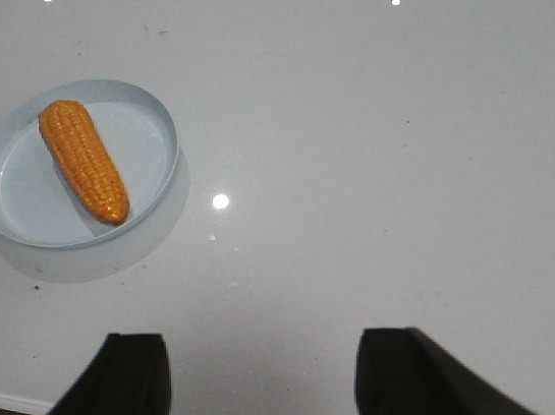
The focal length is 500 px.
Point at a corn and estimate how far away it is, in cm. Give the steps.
Location: (67, 129)
Edge pixels: (63, 174), (106, 152)
Size in the image = √((106 - 63)² + (174 - 152)²) = 48 px
True size ≈ 3.9 cm
Distance = focal length × true size / size in the image = 500 × 3.9 / 48 = 40.6 cm
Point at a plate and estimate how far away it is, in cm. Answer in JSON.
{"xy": [24, 198], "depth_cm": 45.1}
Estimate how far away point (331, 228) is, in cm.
41.2
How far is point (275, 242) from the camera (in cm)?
41.0
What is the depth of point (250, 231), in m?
0.417
